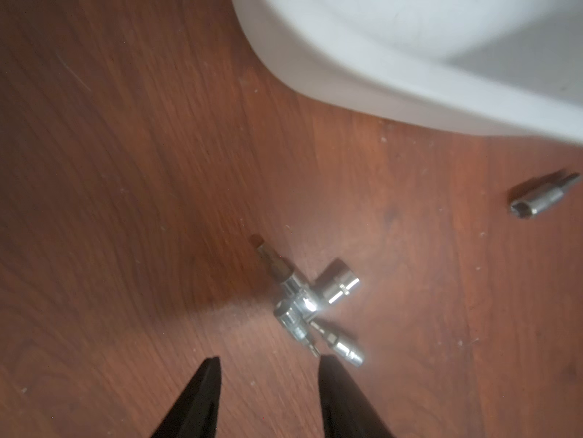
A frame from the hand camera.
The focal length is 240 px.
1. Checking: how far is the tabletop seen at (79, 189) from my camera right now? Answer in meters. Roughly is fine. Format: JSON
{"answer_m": 0.10}
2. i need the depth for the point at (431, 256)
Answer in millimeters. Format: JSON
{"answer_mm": 138}
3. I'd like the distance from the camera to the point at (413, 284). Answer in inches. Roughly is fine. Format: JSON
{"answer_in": 5}
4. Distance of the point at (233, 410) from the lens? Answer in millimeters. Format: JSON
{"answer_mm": 135}
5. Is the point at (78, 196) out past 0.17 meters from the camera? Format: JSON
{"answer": false}
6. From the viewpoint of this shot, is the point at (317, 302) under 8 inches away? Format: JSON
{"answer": true}
